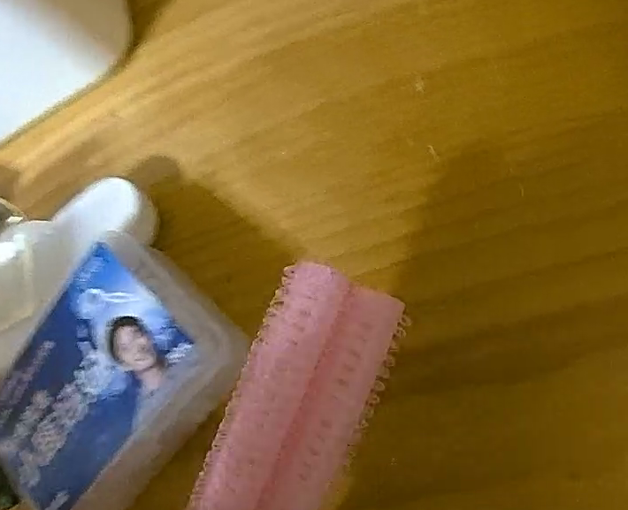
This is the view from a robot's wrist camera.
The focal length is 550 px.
Depth of the surface at (317, 59) from the viewer?
As far as I can tell, the surface at (317, 59) is 19.3 cm from the camera.
How far from the surface at (279, 226) is the surface at (57, 365)?
The surface at (57, 365) and the surface at (279, 226) sit about 8.4 cm from each other.
what depth is the surface at (57, 365) at
Along the camera's viewing axis, the surface at (57, 365) is 15.3 cm out.
Can you tell me which is farther away, the surface at (105, 110) or the surface at (105, 481)?
When the surface at (105, 110) and the surface at (105, 481) are compared by camera distance, the farther is the surface at (105, 110).
Work out how far the surface at (317, 59) is from the surface at (593, 46).
The straight-line distance between the surface at (317, 59) and the surface at (593, 46) is 9.9 cm.
How much distance lies between the surface at (105, 110) and the surface at (553, 72), point to point?
The real-world distance between the surface at (105, 110) and the surface at (553, 72) is approximately 17.3 cm.
what depth is the surface at (593, 46) at
The distance from the camera to the surface at (593, 46) comes out to 16.6 cm.
